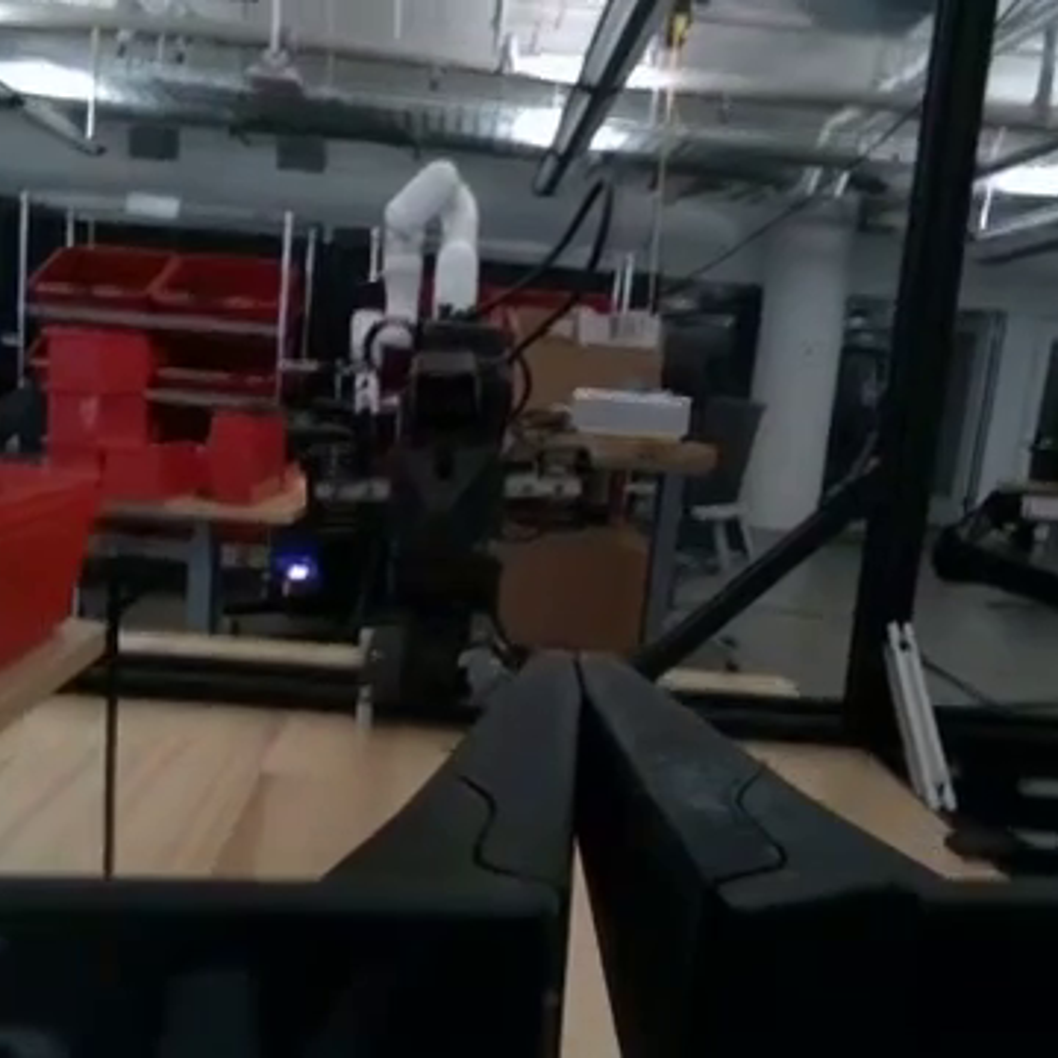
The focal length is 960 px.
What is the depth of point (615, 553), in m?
2.730
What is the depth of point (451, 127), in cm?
526.8
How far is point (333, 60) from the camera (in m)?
4.922
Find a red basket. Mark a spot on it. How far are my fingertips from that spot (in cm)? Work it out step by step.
Where the fingertips would meet: at (588, 706), depth ≈ 11.0 cm
Red basket: at (98, 277), depth ≈ 485.1 cm
Forward = object depth − fingertip depth = 485.1 − 11.0 = 474.1 cm
Right of the fingertips ≈ -206.7 cm
Down from the fingertips ≈ -136.0 cm
Straight-line distance = √(forward² + right² + down²) = √(474.1² + (-206.7)² + (-136.0)²) = 534.8 cm
